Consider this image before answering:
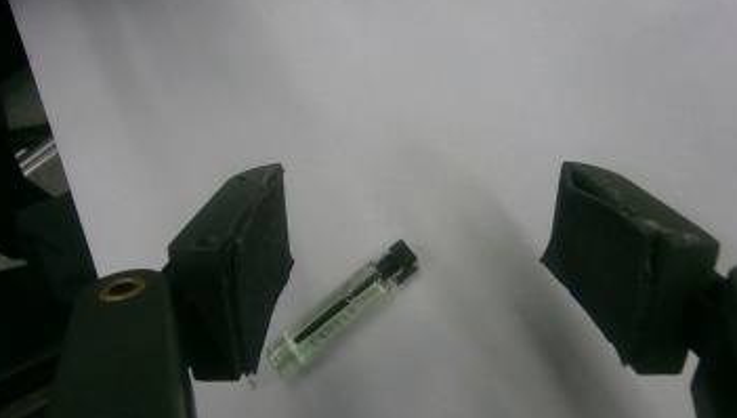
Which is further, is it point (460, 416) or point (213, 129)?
point (213, 129)

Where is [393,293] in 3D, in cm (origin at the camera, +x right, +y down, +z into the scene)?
(0.8, 2.5, 13.6)

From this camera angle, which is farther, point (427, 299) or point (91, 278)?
point (91, 278)

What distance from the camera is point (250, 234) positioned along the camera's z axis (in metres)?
0.080

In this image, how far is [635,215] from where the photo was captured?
73 millimetres

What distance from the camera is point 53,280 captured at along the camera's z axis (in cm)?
23.6

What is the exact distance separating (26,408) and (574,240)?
21.9 cm

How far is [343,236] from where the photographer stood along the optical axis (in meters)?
0.146

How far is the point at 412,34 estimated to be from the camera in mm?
164

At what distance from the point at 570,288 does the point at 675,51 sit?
93 millimetres

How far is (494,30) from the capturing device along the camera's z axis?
155mm

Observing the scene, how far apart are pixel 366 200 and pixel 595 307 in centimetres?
8.0

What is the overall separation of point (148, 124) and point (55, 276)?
11.0cm

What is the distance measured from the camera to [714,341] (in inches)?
2.56

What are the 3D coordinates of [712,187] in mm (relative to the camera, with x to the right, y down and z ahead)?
(94, -6, 120)

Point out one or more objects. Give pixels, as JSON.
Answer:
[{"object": "small glass vial", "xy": [347, 309]}]

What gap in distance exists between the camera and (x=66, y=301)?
23.0 centimetres

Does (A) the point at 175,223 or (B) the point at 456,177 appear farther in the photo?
(A) the point at 175,223
